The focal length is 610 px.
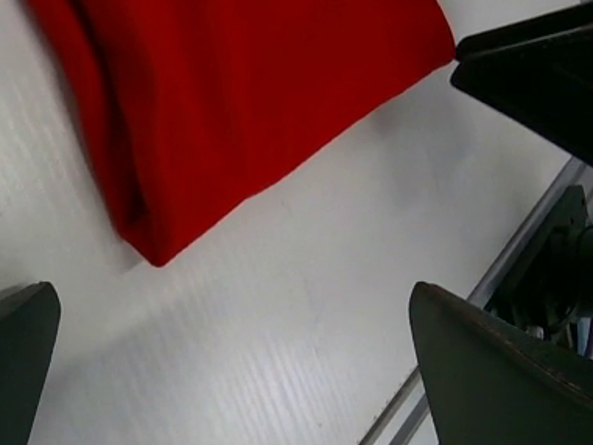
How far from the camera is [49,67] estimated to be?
0.494ft

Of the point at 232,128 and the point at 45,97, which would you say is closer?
the point at 45,97

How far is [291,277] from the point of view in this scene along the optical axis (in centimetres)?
22.6

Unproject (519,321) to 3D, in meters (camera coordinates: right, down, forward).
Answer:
(0.134, 0.061, 0.386)

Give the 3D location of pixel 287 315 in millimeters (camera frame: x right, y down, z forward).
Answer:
(-4, 34, 223)

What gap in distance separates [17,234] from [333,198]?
13.8 centimetres

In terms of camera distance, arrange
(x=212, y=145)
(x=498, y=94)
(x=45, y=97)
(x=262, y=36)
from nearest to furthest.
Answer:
1. (x=45, y=97)
2. (x=212, y=145)
3. (x=262, y=36)
4. (x=498, y=94)

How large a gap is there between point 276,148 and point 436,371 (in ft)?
0.33

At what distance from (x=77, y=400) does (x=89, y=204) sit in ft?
0.17

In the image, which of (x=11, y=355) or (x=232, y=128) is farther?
(x=232, y=128)

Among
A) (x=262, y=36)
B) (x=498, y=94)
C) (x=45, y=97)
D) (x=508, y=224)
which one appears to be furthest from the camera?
(x=508, y=224)

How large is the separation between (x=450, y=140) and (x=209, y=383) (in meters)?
0.21

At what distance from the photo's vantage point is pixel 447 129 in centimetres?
34.4

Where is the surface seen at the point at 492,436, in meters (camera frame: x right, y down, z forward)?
(0.033, 0.036, 0.106)

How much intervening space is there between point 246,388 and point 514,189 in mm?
284

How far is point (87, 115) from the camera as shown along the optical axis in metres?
0.15

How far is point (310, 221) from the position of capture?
23.8 centimetres

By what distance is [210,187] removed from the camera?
17.8 centimetres

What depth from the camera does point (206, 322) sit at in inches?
7.49

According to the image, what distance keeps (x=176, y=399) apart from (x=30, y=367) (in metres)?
0.06

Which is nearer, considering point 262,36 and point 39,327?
point 39,327

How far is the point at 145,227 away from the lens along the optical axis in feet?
0.54

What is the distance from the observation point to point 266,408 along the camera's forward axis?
0.21 m
